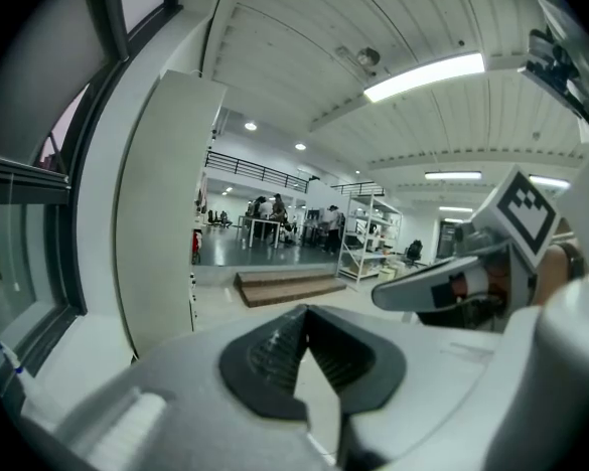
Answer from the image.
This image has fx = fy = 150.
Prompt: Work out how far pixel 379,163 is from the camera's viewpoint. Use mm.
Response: roughly 2972 millimeters

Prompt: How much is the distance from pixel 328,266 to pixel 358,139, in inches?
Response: roughly 100.9 inches

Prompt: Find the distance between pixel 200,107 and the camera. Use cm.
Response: roughly 58.8 centimeters

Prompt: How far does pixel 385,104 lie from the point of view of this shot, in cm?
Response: roughly 137.5 centimeters

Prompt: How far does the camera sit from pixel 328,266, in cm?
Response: roughly 301.9 centimeters

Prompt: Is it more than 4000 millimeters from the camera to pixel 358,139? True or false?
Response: false

